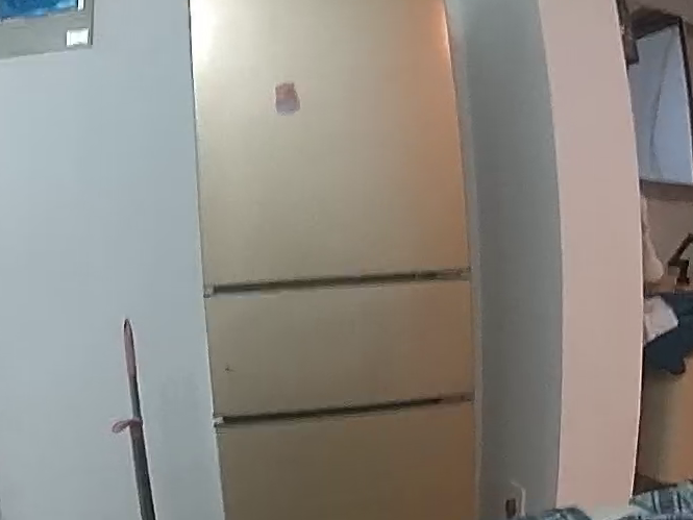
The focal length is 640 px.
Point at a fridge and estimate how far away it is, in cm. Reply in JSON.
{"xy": [337, 281], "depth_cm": 120.7}
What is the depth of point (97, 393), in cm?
168.0
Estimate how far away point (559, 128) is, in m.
1.301
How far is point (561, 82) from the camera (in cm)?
128.8
